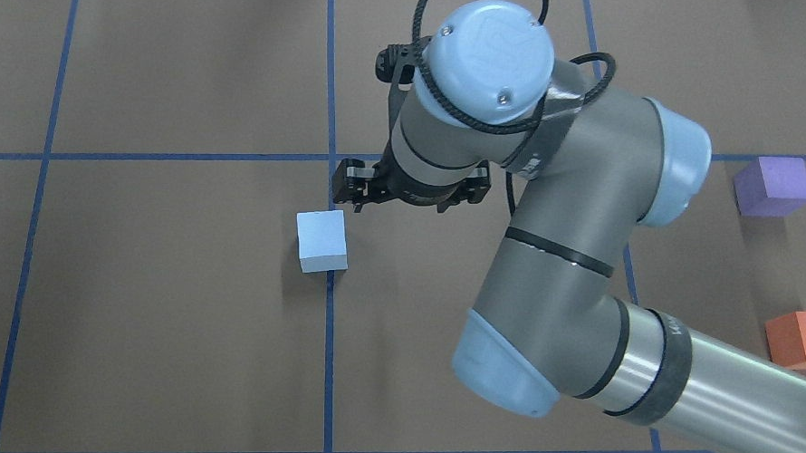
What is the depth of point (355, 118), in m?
0.926
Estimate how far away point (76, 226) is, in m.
0.857
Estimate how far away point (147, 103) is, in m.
0.930
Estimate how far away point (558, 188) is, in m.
0.406
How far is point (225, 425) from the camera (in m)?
0.767
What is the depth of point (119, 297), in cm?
82.2
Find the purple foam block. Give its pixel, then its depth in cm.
(776, 187), 82.3 cm
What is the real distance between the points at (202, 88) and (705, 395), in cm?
76.0
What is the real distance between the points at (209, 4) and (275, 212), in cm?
36.9
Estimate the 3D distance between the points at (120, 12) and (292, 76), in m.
0.292
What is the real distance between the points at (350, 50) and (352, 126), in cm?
13.4
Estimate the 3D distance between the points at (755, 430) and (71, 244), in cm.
78.1
